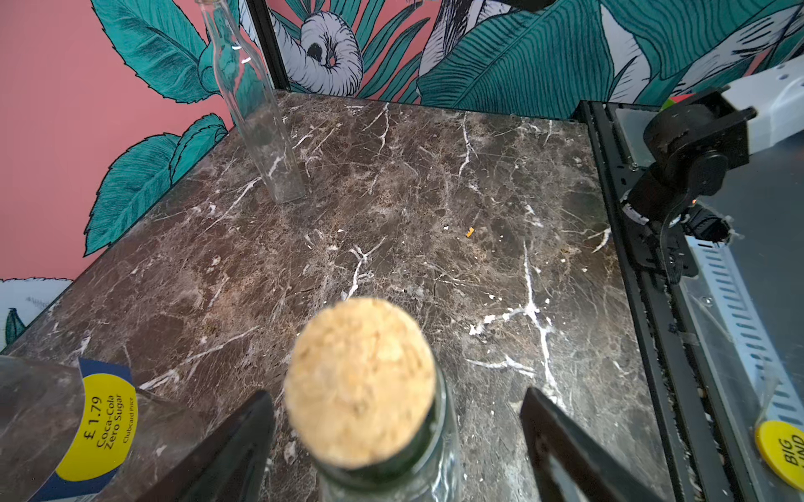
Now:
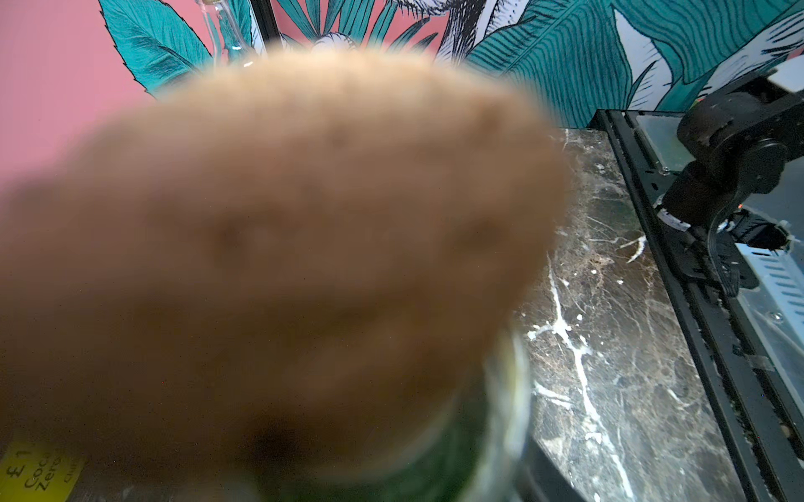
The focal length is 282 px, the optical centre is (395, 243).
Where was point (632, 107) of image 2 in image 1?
[613, 99]
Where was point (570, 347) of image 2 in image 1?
[537, 326]
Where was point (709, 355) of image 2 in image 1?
[649, 332]
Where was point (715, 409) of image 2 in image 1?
[648, 376]
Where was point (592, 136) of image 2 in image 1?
[573, 128]
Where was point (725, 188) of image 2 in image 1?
[677, 190]
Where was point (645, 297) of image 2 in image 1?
[604, 283]
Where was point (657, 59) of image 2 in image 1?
[638, 55]
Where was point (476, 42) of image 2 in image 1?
[468, 29]
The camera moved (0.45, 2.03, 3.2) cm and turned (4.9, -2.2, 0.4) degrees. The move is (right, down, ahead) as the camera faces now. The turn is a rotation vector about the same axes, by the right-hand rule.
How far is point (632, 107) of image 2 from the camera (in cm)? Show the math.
Same point in image 1: (613, 99)
Lens distortion: small, but non-square pixels can throw off triangulation
Estimated depth ≈ 56.3 cm
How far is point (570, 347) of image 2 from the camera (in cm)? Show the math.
Same point in image 1: (537, 326)
Lens distortion: small
With the camera's turn undone = (537, 326) rotated by (-4.9, 2.2, -0.4) degrees = (556, 354)
Parallax in x = 556 − 570 = -14 px
Pixels from centre = 556 − 395 = 161 px
Depth = (focal length × move right − pixels from centre × move ahead) / parallax = (282 × 0.45 − 161 × 3.2) / (-14) = (126.9 − 515.2) / (-14) = -388.3 / (-14) = 27.7 cm
